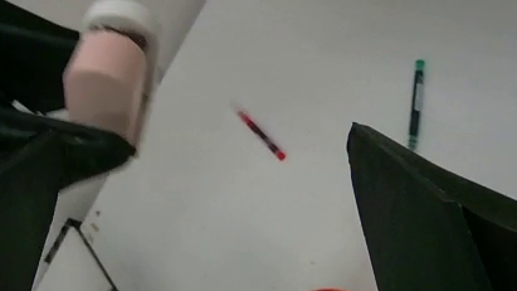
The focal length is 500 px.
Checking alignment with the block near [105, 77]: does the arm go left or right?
left
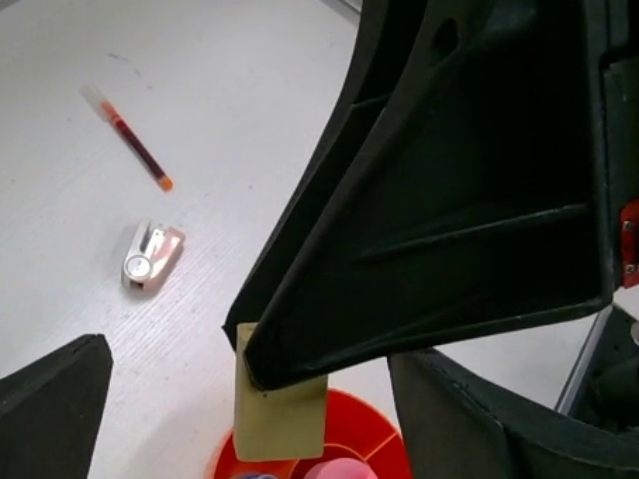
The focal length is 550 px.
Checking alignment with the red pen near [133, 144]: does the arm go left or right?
left
